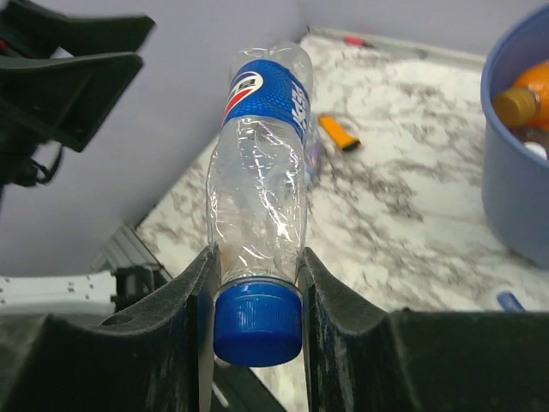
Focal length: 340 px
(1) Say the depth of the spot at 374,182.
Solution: ~63.6 cm
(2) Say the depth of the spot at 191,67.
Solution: ~79.1 cm
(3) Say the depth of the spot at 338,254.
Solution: ~60.0 cm
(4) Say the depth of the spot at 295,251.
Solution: ~13.5 cm
